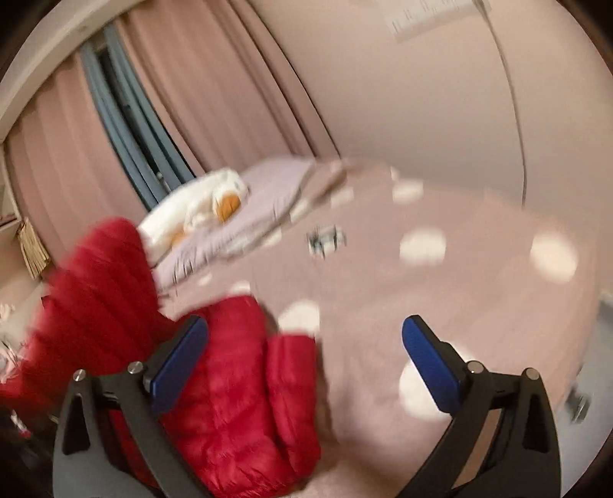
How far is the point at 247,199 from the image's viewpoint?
86.0 cm

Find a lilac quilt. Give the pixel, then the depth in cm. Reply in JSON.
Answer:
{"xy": [260, 207], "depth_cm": 68.3}

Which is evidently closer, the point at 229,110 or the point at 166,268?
the point at 166,268

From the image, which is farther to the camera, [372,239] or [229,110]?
[229,110]

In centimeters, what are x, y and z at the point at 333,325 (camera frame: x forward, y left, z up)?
(27.1, -3.1, -9.0)

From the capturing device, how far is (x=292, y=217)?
613 mm

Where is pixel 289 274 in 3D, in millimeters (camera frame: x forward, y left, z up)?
(415, 30, -42)

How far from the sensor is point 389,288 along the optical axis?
27.4 cm

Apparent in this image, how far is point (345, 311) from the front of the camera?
28.0 centimetres

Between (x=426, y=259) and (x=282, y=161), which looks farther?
(x=282, y=161)

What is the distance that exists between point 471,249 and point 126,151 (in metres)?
1.689

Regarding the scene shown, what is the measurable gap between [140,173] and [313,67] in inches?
48.84

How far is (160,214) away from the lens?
0.775 metres

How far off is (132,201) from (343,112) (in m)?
1.421

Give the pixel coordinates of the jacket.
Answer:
(229, 383)

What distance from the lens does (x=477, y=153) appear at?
59.9 centimetres

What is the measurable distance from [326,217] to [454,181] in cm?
64.3

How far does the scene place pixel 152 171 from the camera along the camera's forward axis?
1.200m

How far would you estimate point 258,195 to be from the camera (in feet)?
2.699
